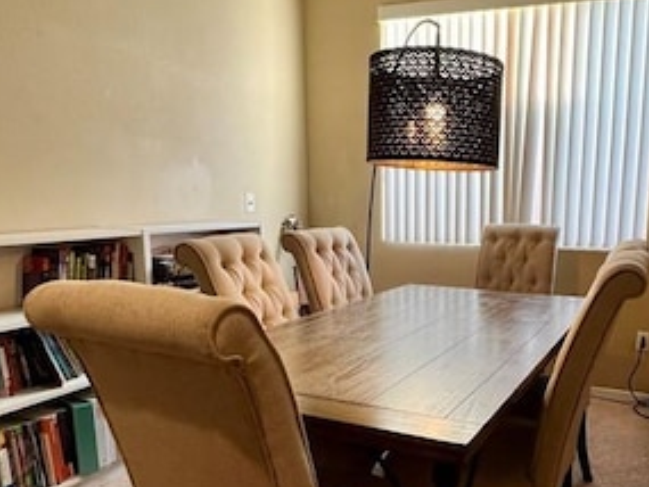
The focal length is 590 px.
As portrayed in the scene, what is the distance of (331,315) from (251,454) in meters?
1.31

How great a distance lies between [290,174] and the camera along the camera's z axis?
416 cm

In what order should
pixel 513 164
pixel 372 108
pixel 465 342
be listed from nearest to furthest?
pixel 465 342, pixel 372 108, pixel 513 164

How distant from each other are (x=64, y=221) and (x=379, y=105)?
1.41 meters

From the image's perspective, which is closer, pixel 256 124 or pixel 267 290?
pixel 267 290

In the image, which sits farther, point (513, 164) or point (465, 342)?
point (513, 164)

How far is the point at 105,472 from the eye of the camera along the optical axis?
270cm

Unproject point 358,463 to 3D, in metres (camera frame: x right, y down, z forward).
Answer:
(0.10, 0.59, 1.53)

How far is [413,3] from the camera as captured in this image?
3.79 m

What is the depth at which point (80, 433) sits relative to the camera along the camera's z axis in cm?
256

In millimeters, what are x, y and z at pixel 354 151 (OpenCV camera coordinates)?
(253, -603, 4123)

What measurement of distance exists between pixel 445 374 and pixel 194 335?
33.4 inches

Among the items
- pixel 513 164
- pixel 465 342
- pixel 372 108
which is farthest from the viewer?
pixel 513 164

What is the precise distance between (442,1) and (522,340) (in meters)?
2.58

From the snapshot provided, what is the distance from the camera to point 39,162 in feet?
8.78

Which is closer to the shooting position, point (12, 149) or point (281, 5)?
point (12, 149)

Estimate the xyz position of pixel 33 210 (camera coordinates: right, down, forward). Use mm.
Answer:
(-1104, -107, 2651)

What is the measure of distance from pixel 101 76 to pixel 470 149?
65.8 inches

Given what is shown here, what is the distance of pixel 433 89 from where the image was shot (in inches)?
88.7

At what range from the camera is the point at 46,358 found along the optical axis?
2.53 metres

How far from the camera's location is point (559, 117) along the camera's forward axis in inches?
134

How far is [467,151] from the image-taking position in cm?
226

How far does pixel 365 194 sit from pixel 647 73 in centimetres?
190
